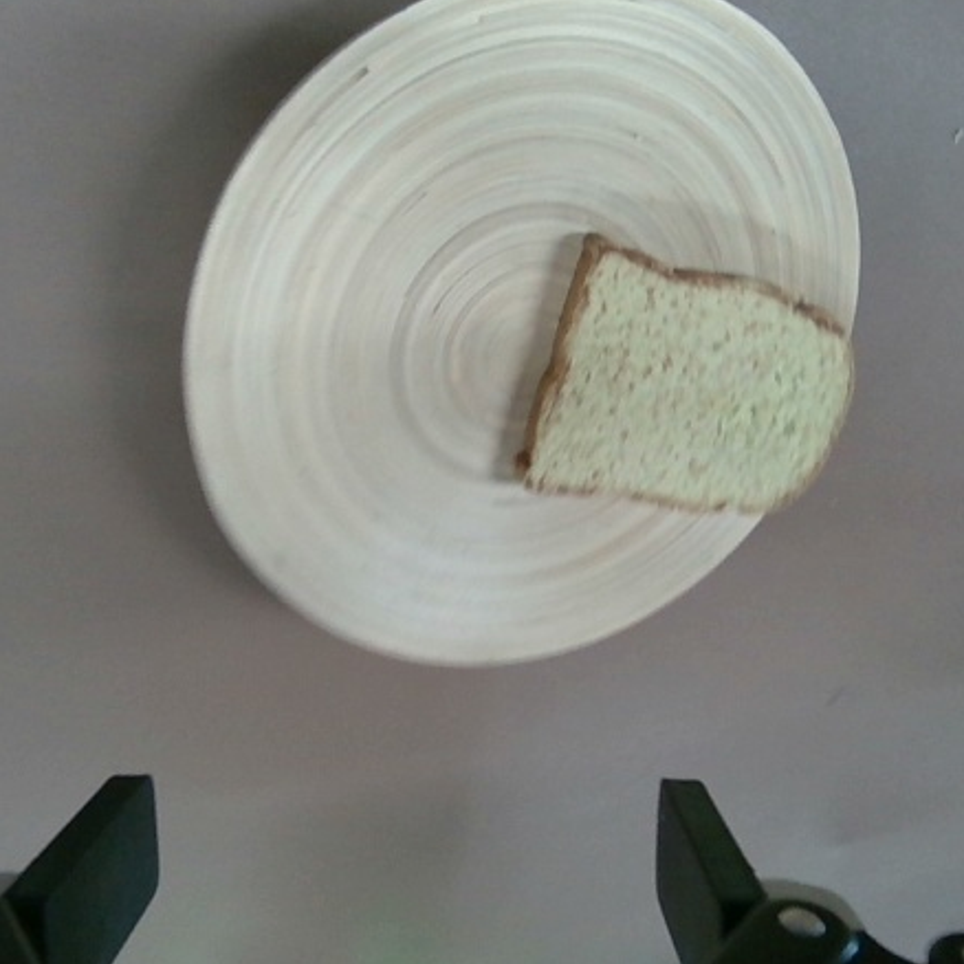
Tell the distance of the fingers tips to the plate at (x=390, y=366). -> 24.2 centimetres
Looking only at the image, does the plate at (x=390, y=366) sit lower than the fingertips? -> no
